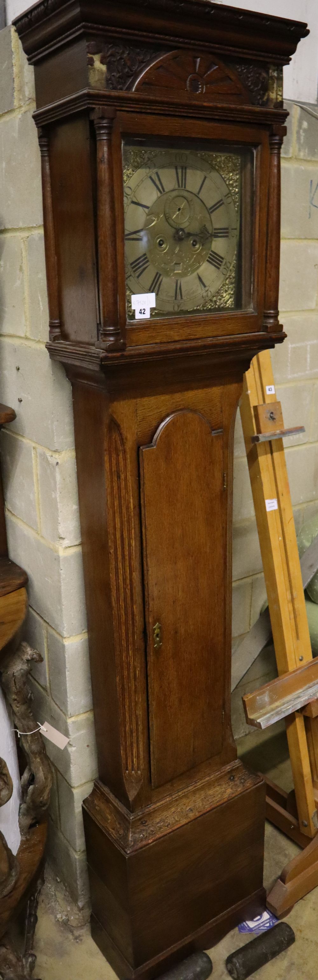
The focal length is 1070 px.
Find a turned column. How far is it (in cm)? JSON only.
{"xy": [107, 237], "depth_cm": 188.6}
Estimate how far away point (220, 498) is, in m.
2.306
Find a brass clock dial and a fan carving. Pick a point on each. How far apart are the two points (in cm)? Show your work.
Brass clock dial: pixel (181, 227), depth ~ 201.3 cm
Fan carving: pixel (192, 78), depth ~ 194.8 cm
Gap in the image plane ~ 25.6 cm
Depth gap = 201.3 - 194.8 = 6.5 cm
Distance = sqrt(gap in the image plane**2 + depth gap**2) = sqrt(25.6**2 + 6.5**2) = 26.4 cm
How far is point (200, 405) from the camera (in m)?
2.218
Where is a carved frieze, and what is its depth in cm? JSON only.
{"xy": [183, 75], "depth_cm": 193.5}
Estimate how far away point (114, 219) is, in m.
1.881
